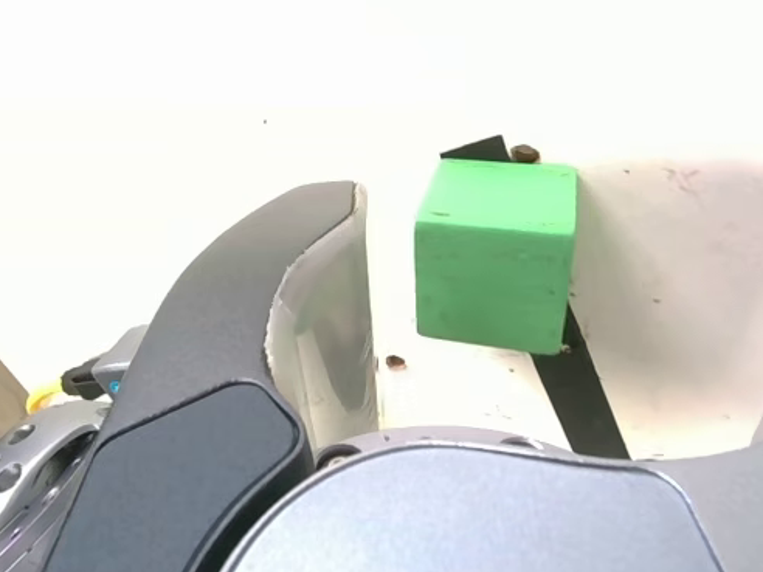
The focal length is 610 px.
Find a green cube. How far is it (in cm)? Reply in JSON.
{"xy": [497, 253], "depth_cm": 15.6}
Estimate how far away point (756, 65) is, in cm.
15.0
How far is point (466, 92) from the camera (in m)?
0.175
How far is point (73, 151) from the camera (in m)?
0.233
